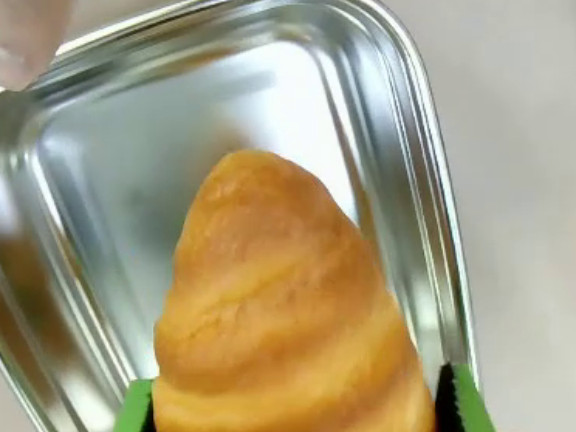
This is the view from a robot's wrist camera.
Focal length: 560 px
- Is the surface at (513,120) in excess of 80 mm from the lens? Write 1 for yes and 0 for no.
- 1
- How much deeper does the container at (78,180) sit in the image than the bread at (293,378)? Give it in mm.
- 74 mm.
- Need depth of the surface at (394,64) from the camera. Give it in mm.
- 127 mm.
